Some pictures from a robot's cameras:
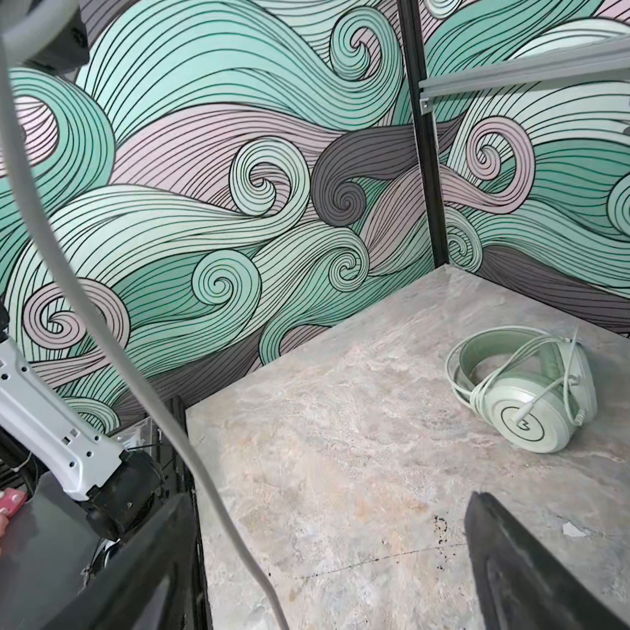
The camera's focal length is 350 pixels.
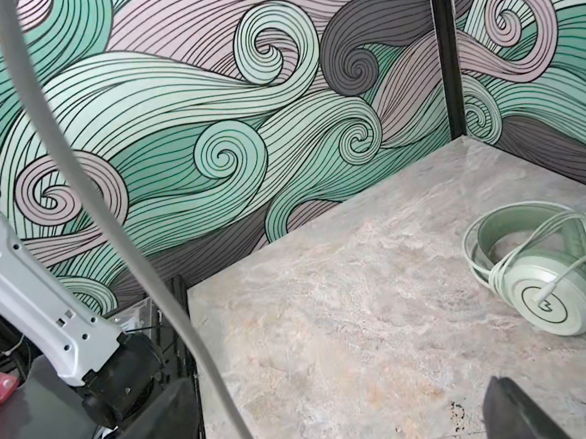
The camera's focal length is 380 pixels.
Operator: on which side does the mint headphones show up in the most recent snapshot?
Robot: right
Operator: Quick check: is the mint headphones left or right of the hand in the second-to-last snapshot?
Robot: right
